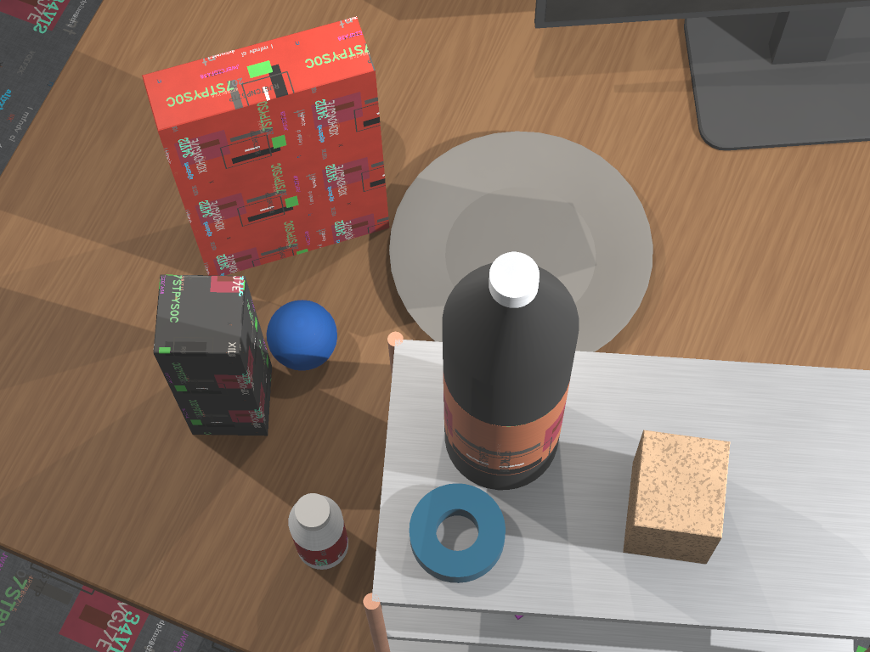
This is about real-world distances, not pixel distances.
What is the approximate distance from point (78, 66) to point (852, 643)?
956mm

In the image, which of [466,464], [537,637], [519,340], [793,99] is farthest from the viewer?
[793,99]

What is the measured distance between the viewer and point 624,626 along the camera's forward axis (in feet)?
4.46

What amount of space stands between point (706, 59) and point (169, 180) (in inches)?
22.03

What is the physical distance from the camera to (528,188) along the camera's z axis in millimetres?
1662

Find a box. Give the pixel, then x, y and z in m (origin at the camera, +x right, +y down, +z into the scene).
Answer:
[213,354], at (-0.182, 0.023, 1.372)

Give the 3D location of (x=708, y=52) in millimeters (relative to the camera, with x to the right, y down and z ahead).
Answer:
(281, -281, 1710)

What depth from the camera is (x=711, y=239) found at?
1.64 metres

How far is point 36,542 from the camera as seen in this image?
5.047ft

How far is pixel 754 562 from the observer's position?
1.25 meters

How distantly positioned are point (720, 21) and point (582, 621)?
0.69 meters

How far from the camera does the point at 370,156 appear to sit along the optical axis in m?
1.50

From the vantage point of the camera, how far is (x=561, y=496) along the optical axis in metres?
1.27

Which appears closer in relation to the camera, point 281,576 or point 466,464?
point 466,464

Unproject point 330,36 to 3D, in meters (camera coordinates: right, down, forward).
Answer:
(-0.087, -0.239, 1.379)

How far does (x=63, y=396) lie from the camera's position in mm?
1591

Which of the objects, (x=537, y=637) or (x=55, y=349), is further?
(x=55, y=349)

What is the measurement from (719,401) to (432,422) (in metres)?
0.22
